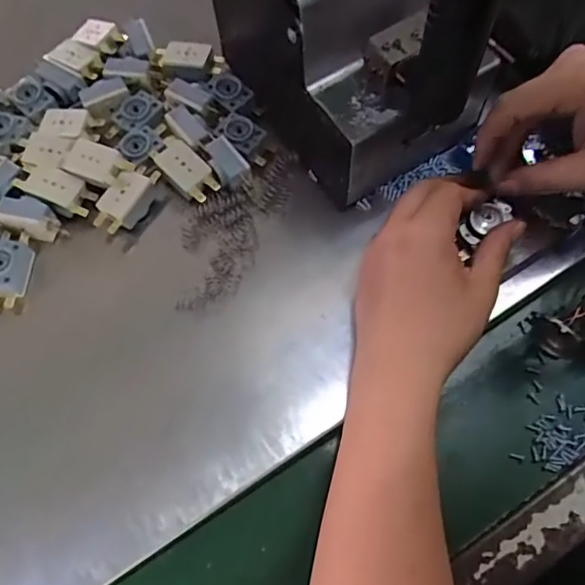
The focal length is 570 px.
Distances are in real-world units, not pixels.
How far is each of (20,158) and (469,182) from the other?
33.5 cm

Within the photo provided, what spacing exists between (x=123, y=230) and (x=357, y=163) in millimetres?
183

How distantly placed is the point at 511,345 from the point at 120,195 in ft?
0.997

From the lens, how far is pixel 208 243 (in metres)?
0.420

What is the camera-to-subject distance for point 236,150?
431mm

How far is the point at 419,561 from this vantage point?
11.28 inches

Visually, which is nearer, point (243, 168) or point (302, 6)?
point (302, 6)

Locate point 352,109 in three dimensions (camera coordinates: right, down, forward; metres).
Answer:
(0.039, -0.119, 0.368)

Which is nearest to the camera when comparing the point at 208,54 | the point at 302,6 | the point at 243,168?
the point at 302,6

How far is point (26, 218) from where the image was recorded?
0.408 metres

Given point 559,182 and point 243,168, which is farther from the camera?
point 243,168

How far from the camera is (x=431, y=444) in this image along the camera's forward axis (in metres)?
0.313

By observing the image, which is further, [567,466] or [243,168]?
[243,168]

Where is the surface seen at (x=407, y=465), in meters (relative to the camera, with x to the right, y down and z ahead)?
(0.063, 0.094, 0.309)

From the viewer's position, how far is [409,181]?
0.439 meters

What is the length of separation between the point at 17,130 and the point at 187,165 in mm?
150

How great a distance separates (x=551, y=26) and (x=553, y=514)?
0.352 meters

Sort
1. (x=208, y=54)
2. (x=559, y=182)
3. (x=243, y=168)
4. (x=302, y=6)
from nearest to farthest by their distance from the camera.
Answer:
(x=302, y=6) < (x=559, y=182) < (x=243, y=168) < (x=208, y=54)

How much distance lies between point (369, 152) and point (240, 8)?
14.4cm

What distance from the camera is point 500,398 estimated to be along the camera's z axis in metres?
0.391

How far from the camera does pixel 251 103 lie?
470 mm

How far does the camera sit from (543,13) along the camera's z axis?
41.2cm

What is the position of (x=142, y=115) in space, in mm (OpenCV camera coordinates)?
(-119, -140, 449)
